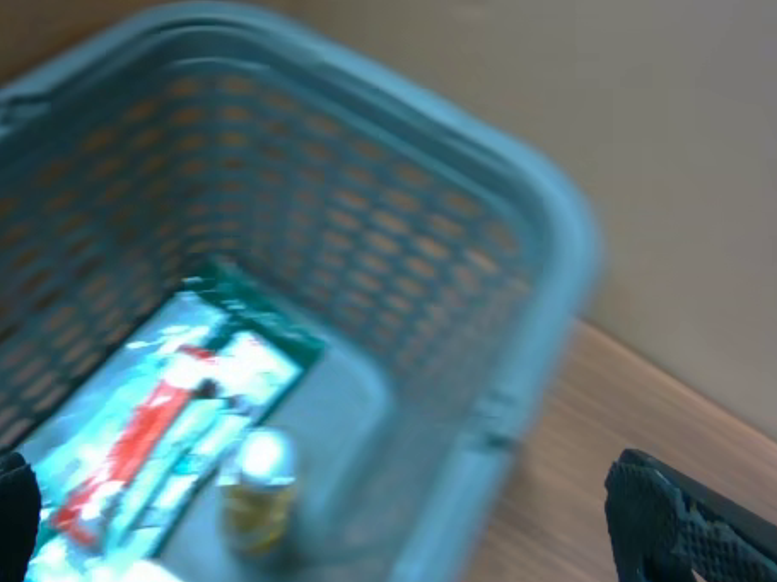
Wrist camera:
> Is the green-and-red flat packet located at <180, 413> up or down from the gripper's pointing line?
down
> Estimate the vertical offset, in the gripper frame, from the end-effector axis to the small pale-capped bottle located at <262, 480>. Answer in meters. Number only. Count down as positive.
0.172
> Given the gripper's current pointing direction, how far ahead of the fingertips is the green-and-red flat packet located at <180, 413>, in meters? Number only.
0.285
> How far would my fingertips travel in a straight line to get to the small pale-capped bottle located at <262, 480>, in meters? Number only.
0.246
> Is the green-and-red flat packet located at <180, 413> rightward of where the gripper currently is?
no
